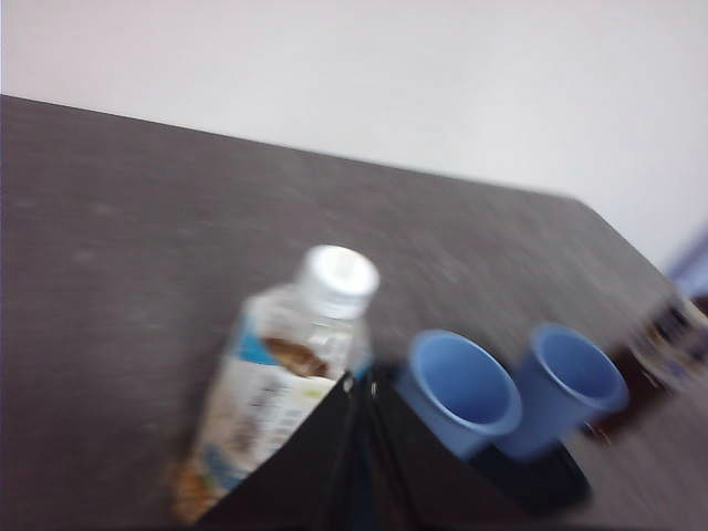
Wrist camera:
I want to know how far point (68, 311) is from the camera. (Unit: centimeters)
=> I'd say 40 cm.
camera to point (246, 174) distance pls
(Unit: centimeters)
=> 66 cm or so.
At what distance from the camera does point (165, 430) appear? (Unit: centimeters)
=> That's 36 cm.
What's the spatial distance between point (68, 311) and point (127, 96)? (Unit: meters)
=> About 0.34 m.
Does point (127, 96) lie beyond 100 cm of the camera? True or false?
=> false
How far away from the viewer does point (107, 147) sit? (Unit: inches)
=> 23 in.
